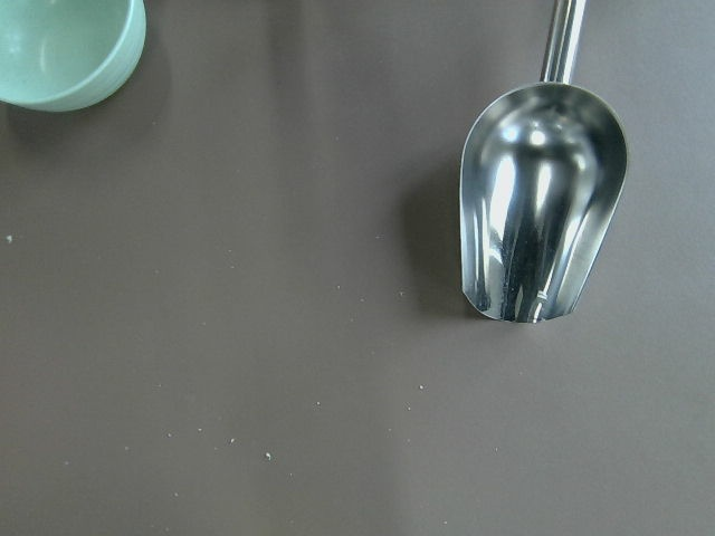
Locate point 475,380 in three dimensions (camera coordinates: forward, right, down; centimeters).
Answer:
(34.3, 7.7, 7.6)

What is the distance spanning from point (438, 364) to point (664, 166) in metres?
0.200

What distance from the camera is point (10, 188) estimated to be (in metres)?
0.398

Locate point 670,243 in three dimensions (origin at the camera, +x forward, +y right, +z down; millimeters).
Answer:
(337, 204, -15)

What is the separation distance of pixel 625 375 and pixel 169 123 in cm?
36.5

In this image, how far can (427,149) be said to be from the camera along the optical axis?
0.363 meters

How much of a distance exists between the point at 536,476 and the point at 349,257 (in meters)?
0.189

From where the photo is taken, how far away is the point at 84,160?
1.290 feet

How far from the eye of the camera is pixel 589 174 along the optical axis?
1.066 ft

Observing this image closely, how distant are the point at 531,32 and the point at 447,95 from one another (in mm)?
73

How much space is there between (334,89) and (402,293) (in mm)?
156

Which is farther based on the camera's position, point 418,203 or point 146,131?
point 146,131

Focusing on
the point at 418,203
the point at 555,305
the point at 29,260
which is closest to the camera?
the point at 555,305

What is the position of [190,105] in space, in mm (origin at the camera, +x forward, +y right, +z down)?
(388, -126, -121)

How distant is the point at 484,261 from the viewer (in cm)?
33.7

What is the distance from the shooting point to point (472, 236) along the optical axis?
0.334 m

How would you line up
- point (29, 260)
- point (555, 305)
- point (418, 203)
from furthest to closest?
point (29, 260)
point (418, 203)
point (555, 305)

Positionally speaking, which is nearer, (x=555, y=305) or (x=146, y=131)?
(x=555, y=305)

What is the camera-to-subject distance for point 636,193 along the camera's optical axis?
13.52 inches

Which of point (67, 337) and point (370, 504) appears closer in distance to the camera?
point (370, 504)

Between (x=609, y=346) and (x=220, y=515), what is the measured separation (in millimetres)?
284

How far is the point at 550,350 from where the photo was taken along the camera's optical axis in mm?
340

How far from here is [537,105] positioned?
0.320 metres
